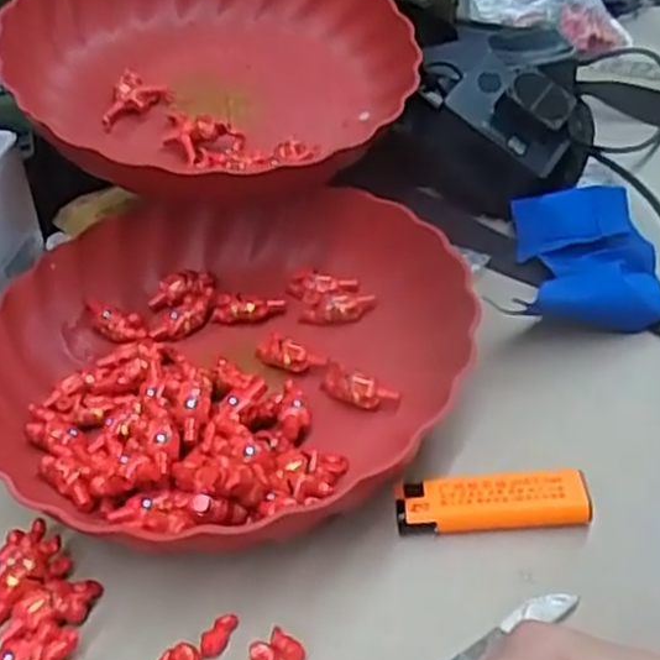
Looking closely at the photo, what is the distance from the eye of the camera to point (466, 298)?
421 millimetres

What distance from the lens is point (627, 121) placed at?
2.115 feet

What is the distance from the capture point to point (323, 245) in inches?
19.91

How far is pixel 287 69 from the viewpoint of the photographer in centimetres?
57.9

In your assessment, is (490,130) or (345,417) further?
(490,130)

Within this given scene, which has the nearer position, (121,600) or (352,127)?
(121,600)

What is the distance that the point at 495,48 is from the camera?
0.633 metres

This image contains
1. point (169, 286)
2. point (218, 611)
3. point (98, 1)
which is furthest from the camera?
point (98, 1)

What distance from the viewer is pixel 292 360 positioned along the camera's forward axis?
447 millimetres

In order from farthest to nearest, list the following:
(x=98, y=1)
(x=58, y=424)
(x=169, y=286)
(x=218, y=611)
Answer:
(x=98, y=1), (x=169, y=286), (x=58, y=424), (x=218, y=611)

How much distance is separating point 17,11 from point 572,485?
41.8cm

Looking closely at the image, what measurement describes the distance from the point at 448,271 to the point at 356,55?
0.682 ft

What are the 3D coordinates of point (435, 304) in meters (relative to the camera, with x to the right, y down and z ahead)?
(0.054, -0.013, 0.442)

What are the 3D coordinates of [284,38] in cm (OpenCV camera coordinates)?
(-3.1, -20.1, 59.5)

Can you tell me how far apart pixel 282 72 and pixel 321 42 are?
3.4 cm

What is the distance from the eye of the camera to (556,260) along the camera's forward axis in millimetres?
503

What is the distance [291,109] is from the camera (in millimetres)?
552

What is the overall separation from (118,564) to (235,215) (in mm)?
211

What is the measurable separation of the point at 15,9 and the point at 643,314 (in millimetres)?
405

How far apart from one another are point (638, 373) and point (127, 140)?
0.321m

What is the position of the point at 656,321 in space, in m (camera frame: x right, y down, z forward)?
(0.170, -0.004, 0.458)

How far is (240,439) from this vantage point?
38.7cm
